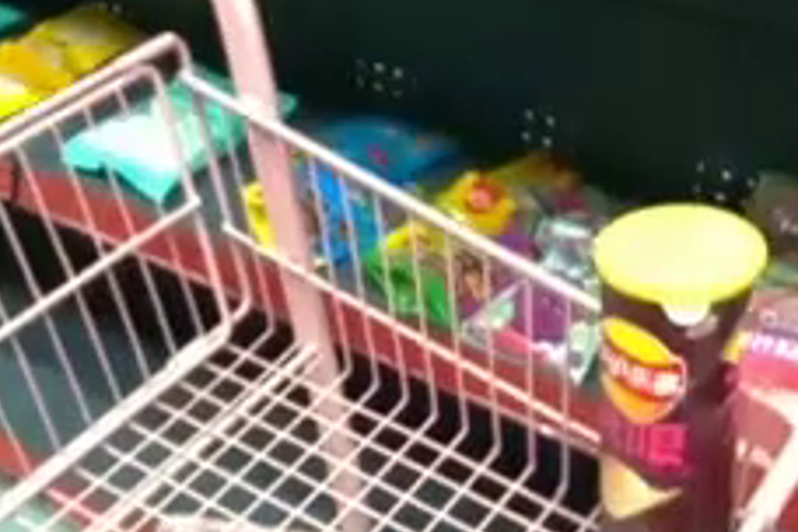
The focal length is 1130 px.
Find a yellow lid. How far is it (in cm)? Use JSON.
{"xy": [680, 257], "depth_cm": 46.2}
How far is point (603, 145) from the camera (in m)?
1.026
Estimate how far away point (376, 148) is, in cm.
104.3
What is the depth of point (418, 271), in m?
0.917
